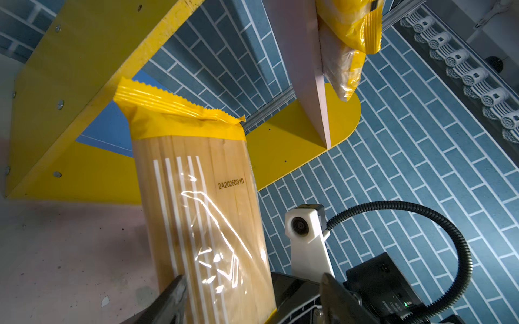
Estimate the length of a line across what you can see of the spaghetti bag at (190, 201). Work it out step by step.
True size ≈ 7.6 cm
Opposite edges: (144, 212), (255, 186)
Size in the image = √((255 − 144)² + (212 − 186)²) = 114 px
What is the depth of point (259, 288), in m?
0.129
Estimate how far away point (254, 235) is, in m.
0.133
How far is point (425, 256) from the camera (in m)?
0.590
